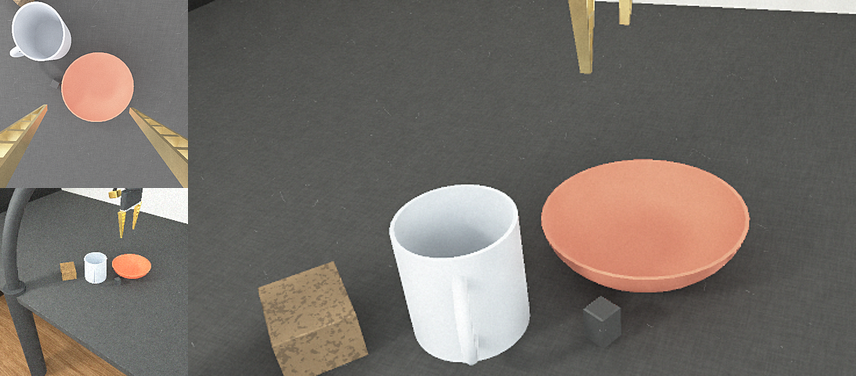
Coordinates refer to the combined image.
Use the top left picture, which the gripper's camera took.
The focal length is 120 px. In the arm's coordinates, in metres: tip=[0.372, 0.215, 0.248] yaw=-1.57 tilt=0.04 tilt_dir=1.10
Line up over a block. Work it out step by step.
Block: pixel (56, 83)
Where the gripper would land: (86, 78)
Offset right in the picture ~ -0.075 m
Offset up in the picture ~ -0.011 m
Picture right, in the arm's axes = (cos(yaw), sin(yaw)) = (cos(-1.57), sin(-1.57)) = (0.001, -1.000)
Picture up, in the arm's axes = (-sin(yaw), cos(yaw)) = (1.000, 0.001)
Move = offset right * picture right + offset up * picture up = -0.075 * (0.001, -1.000) + (-0.011) * (1.000, 0.001) = (-0.011, 0.075) m
New position = tip + move = (0.372, 0.215) + (-0.011, 0.075) = (0.361, 0.290) m
Distance to move = sqrt((-0.011)**2 + 0.075**2) = 0.076 m
Lined up already (within 0.02 m)? 0.076 >= 0.02, so no
